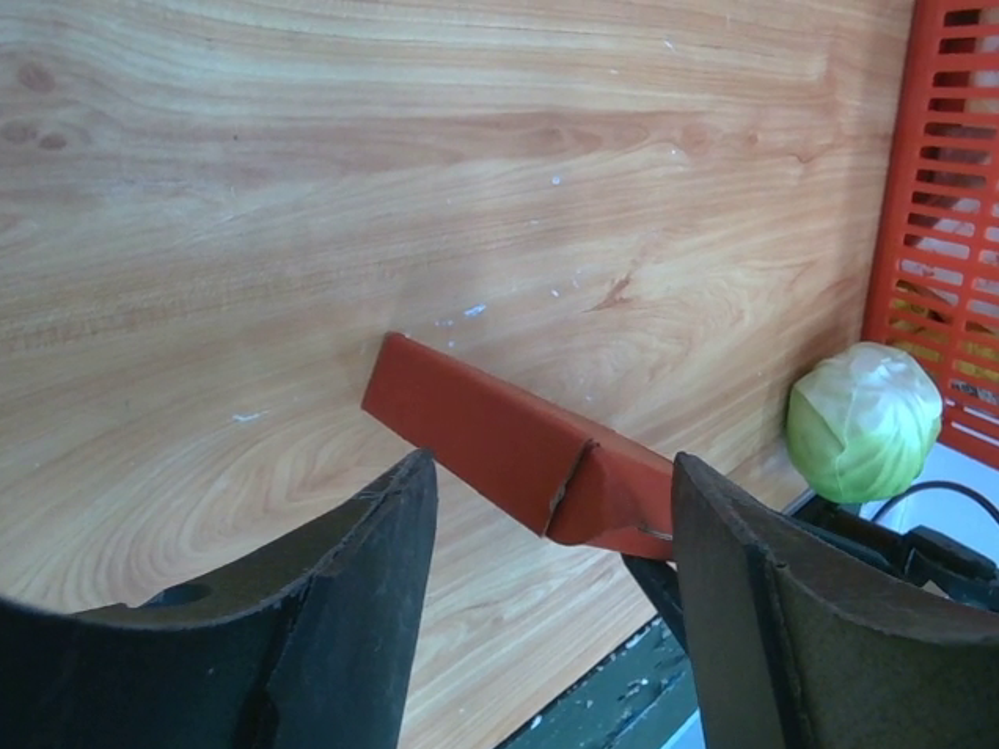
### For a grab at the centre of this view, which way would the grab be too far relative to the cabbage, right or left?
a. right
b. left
b. left

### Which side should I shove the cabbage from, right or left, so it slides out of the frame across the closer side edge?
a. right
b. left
b. left

